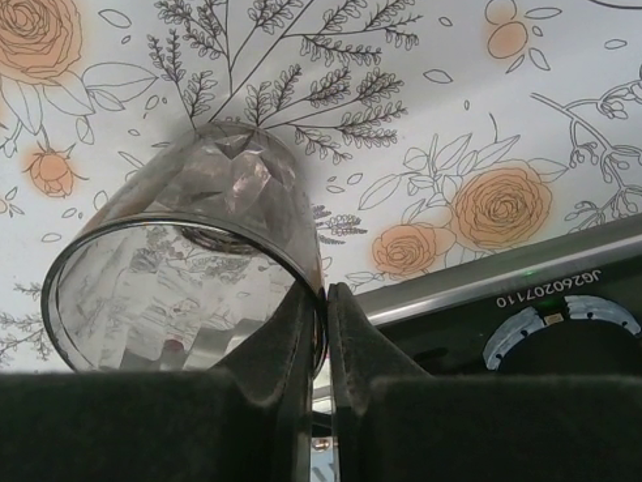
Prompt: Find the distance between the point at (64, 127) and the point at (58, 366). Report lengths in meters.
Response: About 0.134 m, straight-line.

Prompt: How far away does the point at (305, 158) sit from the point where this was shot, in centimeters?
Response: The camera is 19.0 cm from the point at (305, 158).

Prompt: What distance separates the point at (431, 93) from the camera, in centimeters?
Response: Roughly 17.4 cm.

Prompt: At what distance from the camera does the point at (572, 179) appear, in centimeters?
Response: The depth is 19.3 cm.

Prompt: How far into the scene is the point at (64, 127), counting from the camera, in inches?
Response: About 7.2 in from the camera.

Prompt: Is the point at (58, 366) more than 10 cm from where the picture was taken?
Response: Yes

